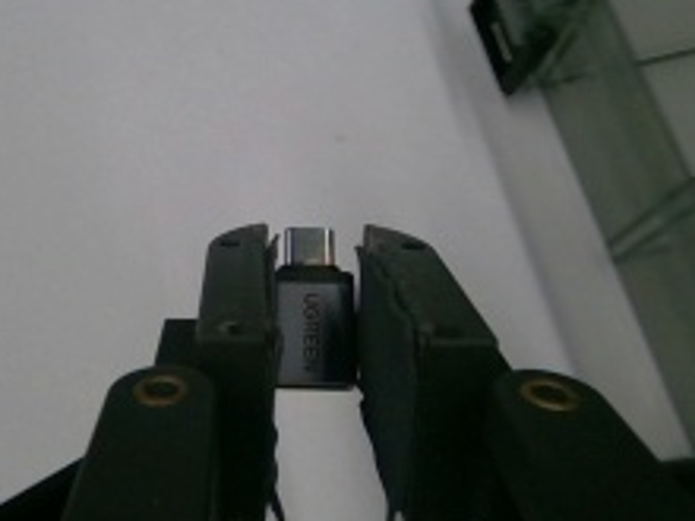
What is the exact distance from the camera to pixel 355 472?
15.7 cm

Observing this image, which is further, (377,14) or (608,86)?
(377,14)

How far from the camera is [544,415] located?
0.066m

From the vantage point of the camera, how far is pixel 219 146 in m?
0.178

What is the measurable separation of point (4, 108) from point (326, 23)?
0.094 metres

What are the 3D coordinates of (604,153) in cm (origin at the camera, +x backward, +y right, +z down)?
(-16.2, 5.6, -2.4)

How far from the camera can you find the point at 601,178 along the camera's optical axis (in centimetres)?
16.7

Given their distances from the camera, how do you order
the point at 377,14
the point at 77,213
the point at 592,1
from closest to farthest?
the point at 592,1 < the point at 77,213 < the point at 377,14

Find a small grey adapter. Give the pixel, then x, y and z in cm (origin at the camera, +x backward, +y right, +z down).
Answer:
(311, 323), at (-9.1, -0.5, 0.8)

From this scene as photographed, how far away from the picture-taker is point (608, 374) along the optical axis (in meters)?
0.167

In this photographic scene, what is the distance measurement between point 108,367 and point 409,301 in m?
0.106

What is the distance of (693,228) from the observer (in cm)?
13.8

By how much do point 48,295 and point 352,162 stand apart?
0.277 feet

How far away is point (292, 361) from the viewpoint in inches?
3.55

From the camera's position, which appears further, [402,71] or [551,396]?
[402,71]

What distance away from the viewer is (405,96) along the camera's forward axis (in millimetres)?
185

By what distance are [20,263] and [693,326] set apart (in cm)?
15.3

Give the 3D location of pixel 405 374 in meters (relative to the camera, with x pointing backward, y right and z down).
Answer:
(-0.074, 0.006, 0.012)
